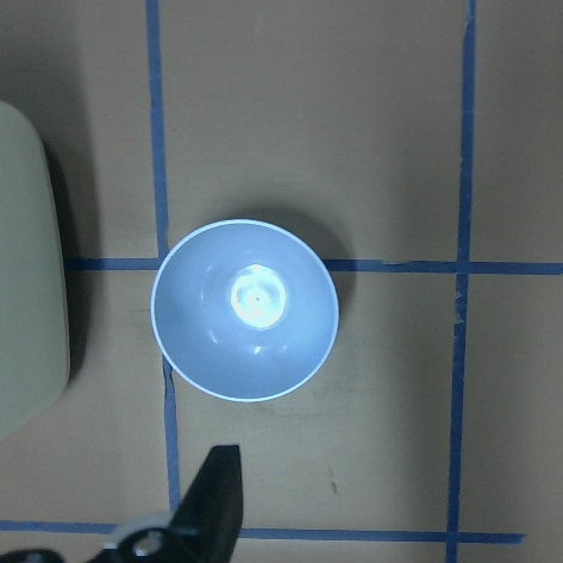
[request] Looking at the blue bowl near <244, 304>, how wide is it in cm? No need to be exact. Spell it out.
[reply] fourteen centimetres
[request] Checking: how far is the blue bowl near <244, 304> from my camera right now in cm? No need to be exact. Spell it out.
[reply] forty-six centimetres
